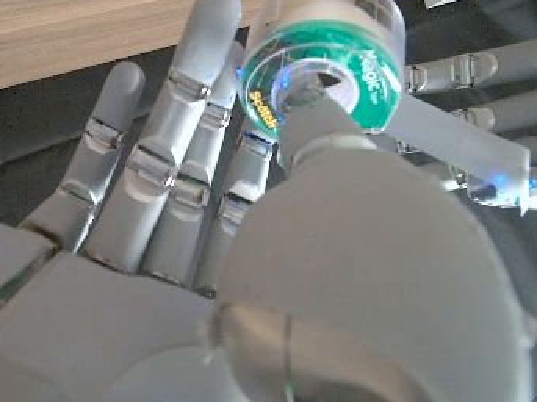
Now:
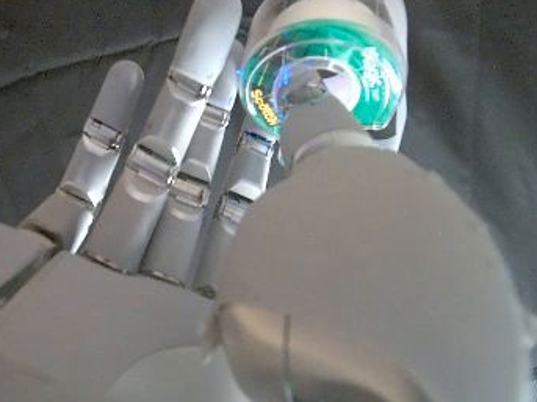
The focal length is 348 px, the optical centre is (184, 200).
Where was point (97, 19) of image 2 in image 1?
[63, 107]
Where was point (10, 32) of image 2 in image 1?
out of view
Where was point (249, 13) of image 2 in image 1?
hidden
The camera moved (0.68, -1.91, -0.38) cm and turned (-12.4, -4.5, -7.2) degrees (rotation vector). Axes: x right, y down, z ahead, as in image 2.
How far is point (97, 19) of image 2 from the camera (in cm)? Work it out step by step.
In image 1: (63, 107)
Lens distortion: small, but non-square pixels can throw off triangulation
Estimated depth ≈ 49.4 cm
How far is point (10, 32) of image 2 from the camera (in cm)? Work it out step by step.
In image 1: out of view, so can't triangulate
Estimated depth ≈ 48.6 cm
